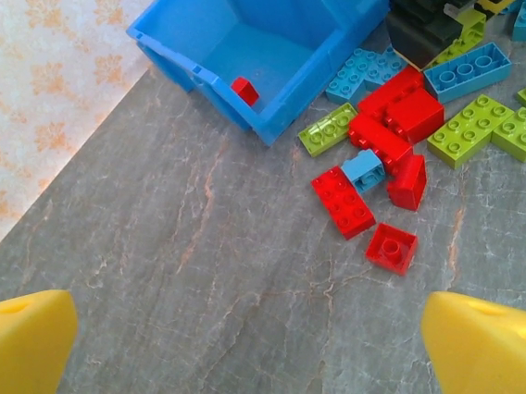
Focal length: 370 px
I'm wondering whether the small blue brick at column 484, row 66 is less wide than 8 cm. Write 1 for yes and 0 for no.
1

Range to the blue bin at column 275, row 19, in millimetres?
470 mm

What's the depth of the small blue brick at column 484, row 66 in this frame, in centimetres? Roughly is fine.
33 cm

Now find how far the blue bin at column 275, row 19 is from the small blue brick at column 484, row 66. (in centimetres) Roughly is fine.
25 cm

